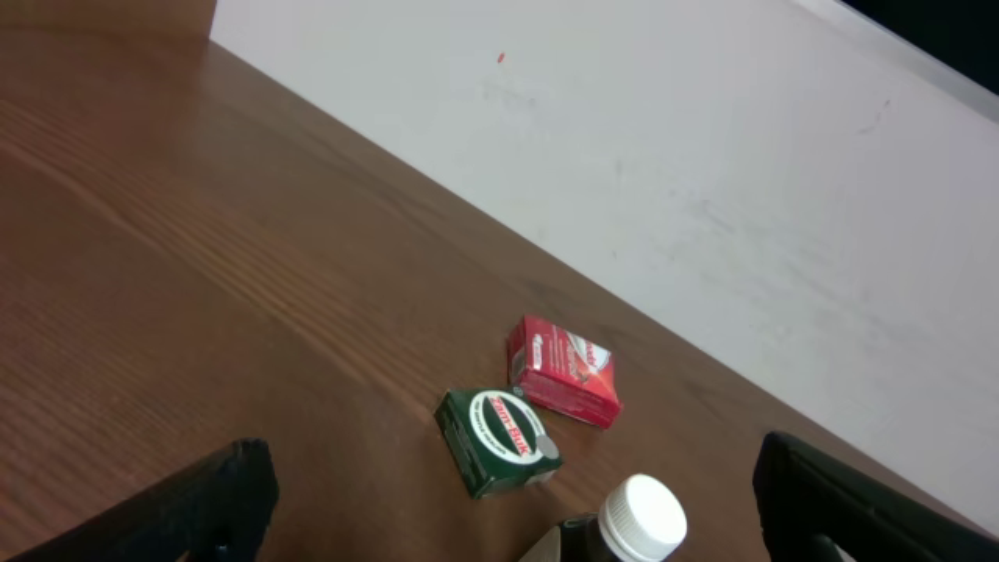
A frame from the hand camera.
<question>Estimate the vertical offset, in the gripper's own frame, from the end-effector axis to the white cap. A rough figure will do.</question>
<answer>0.09 meters down</answer>
<question>Exercise: find the lateral displacement from the fingertips to the white cap. A rough figure will do.</question>
<answer>0.05 meters right</answer>
<question>What's the fingertip-to-target distance if the target is the red box at <559, 367>? A rough figure will do.</question>
<answer>approx. 0.29 meters</answer>
<question>how far forward along the approach axis is the green box at <504, 451> relative to the finger tips
A rough figure will do.</question>
<answer>approx. 0.15 meters</answer>
<question>Give me the range from the camera to the white cap. A rough figure will do.</question>
<answer>approx. 0.19 meters</answer>
